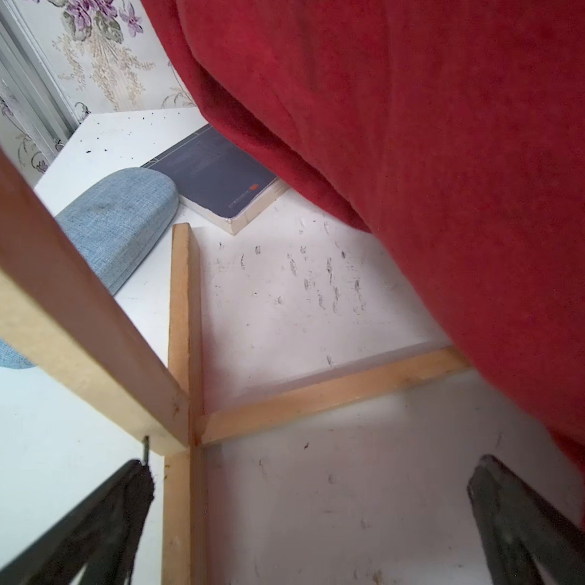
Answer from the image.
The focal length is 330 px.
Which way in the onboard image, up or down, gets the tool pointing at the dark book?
Up.
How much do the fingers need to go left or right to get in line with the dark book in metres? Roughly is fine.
0.07 m to the left.
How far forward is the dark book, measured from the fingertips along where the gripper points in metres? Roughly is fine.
Around 0.22 m.
